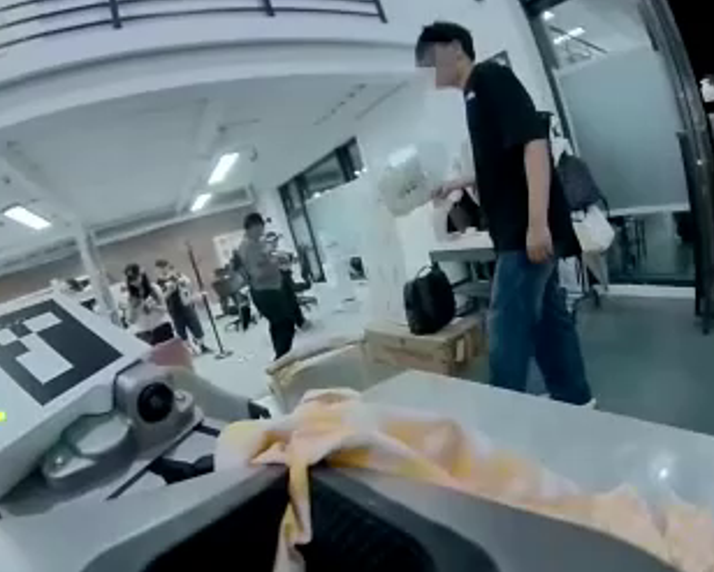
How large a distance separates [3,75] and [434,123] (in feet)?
11.65

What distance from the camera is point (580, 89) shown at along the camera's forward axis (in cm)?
238.2

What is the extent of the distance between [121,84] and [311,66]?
4.885 ft

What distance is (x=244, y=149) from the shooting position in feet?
12.16

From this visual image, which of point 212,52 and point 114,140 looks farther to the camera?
point 114,140

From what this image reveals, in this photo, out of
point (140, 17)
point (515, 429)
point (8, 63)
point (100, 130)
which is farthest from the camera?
point (100, 130)

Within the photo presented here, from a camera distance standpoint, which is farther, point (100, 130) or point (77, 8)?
point (100, 130)

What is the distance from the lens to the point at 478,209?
2864 millimetres

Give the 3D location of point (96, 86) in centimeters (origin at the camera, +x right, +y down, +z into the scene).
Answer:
(-173.6, -140.1, 180.7)

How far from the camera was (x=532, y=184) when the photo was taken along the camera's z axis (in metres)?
1.11

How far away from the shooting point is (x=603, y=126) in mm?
2353

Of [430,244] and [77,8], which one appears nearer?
[77,8]

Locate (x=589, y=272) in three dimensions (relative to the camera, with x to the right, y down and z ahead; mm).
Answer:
(1889, -116, 2638)

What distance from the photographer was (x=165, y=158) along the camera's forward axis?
3.67 metres

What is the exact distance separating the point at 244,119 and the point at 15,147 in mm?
2357

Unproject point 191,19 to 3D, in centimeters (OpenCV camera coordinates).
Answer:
(-118.5, -205.1, 209.2)

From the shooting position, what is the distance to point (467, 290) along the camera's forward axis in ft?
8.03

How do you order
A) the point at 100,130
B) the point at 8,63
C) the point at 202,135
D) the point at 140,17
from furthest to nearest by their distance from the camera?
the point at 202,135 > the point at 100,130 > the point at 140,17 > the point at 8,63

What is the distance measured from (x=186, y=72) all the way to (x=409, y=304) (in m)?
2.27

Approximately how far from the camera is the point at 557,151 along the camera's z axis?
2204 millimetres

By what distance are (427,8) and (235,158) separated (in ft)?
8.45

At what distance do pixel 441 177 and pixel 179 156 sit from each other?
3.04 meters

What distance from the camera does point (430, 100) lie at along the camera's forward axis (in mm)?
3180
